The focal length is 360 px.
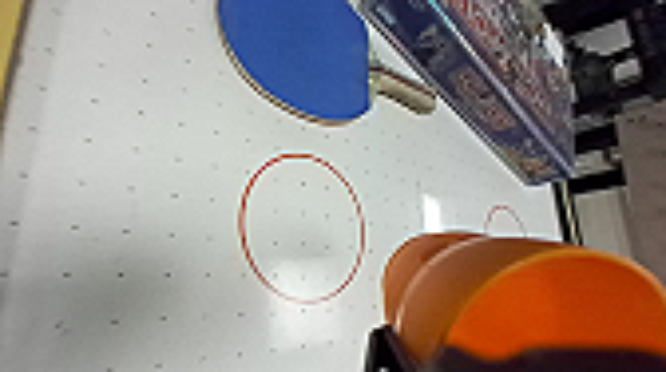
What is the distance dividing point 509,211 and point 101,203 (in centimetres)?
50.6

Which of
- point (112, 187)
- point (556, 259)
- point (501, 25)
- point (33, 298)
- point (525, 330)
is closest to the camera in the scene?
point (556, 259)

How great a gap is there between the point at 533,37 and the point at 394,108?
1.044 feet

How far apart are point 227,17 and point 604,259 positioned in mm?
285

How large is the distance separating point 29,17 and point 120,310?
176 millimetres

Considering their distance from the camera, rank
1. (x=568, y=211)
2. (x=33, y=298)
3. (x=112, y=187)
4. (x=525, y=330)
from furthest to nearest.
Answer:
(x=568, y=211)
(x=112, y=187)
(x=33, y=298)
(x=525, y=330)

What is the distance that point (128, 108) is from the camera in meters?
0.229

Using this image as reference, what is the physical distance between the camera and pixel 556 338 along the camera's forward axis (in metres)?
0.130

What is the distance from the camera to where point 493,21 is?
469 mm

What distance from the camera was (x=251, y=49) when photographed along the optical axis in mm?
288

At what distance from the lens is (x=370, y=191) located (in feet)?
1.153

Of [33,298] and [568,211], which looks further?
[568,211]

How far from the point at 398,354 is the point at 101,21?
261mm

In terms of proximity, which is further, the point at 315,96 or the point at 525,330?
the point at 315,96

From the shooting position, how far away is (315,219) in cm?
30.3

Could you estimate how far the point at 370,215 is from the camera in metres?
0.344

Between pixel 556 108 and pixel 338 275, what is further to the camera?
pixel 556 108

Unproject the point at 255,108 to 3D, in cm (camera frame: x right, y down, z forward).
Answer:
(-6.2, -6.3, 29.0)

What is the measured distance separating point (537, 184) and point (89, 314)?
593 mm

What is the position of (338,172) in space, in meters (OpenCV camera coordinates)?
(0.006, -0.013, 0.331)

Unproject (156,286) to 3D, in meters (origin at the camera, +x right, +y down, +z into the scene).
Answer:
(-0.106, 0.061, 0.217)

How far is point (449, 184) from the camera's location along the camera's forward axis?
17.41 inches

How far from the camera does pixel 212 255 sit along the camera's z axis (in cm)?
24.2
